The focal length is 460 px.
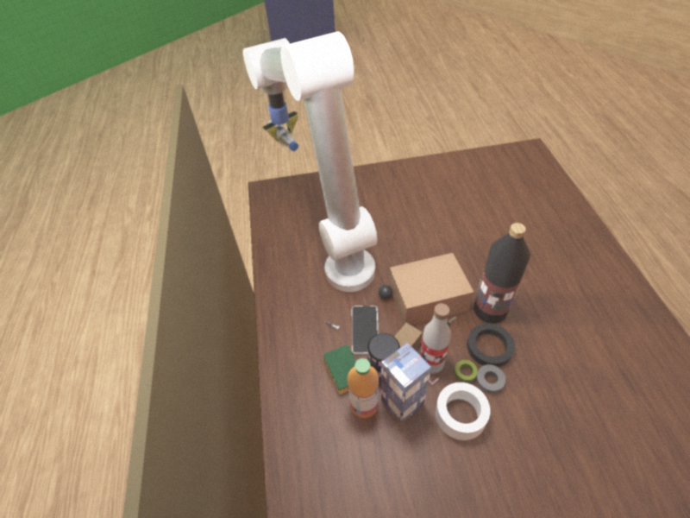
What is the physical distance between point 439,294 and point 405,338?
0.466 feet

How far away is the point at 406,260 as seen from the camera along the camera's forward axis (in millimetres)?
1350

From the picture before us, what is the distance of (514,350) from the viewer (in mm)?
1123

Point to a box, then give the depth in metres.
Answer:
(429, 287), 1.179 metres

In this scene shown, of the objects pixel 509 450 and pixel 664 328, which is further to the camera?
pixel 664 328

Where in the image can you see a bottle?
[502,275]

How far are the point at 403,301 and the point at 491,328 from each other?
0.756 feet

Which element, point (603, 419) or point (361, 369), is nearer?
point (361, 369)

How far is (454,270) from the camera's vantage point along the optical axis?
121.1cm

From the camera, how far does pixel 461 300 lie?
1182mm

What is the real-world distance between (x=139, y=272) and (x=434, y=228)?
156.2cm

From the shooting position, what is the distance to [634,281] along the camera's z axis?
126.2 cm

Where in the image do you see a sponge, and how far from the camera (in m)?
[340,366], 1.111 m

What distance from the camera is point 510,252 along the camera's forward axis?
3.319 ft

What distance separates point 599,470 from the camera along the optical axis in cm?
96.4

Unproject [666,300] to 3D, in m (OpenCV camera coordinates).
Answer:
(1.409, 0.183, 2.035)

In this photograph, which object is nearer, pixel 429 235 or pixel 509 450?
pixel 509 450

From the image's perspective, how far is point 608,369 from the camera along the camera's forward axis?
43.45 inches

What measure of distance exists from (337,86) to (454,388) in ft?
2.31

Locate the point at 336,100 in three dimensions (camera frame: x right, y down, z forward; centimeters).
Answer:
(-1.7, -33.3, 97.5)
